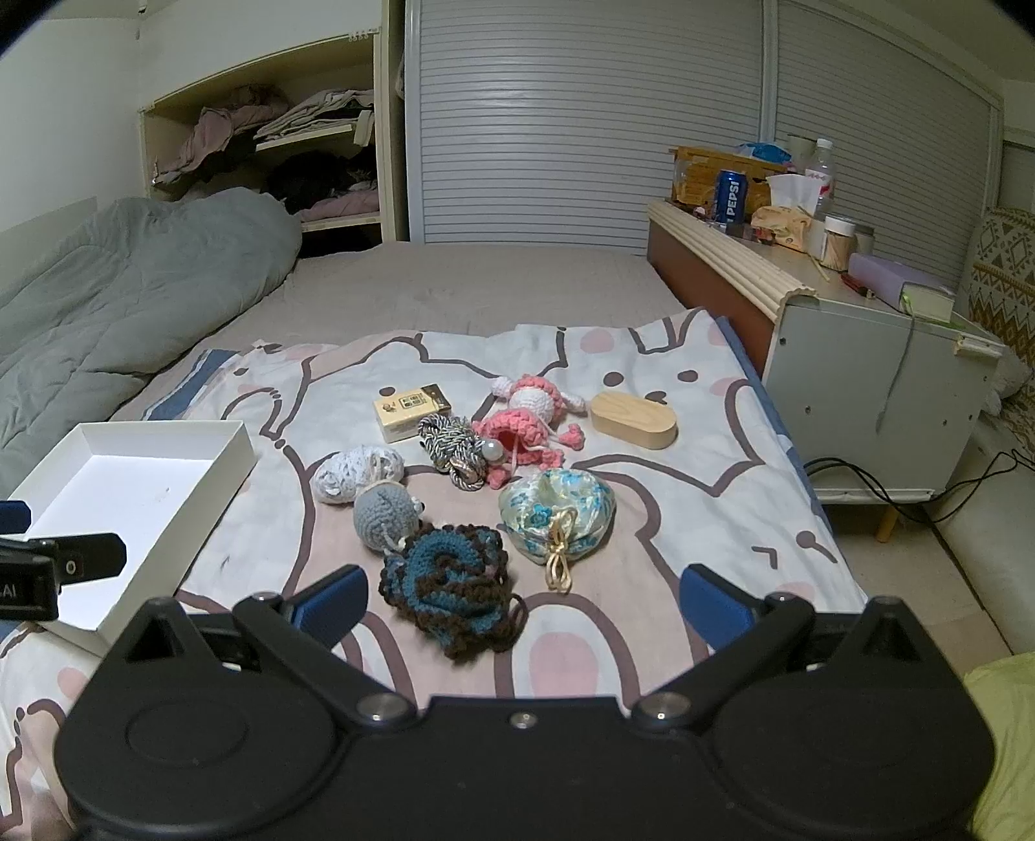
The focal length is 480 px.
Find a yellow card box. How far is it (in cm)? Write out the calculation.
Pixel: (411, 411)
Edge pixels: (378, 422), (448, 401)
Apparent size = sqrt((448 - 378)**2 + (422 - 401)**2) = 73 px
Actual size ~ 7.4 cm
Distance from the camera = focal length * actual size / apparent size = 480 * 7.4 / 73 = 48.7 cm
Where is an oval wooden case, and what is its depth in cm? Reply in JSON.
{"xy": [634, 419], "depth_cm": 45.7}
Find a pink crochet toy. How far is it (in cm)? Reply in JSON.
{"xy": [531, 421], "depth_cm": 41.7}
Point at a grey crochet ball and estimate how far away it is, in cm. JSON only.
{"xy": [385, 515], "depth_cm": 33.4}
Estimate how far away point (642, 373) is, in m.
0.540
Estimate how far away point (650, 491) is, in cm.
39.9
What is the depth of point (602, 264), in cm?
98.1
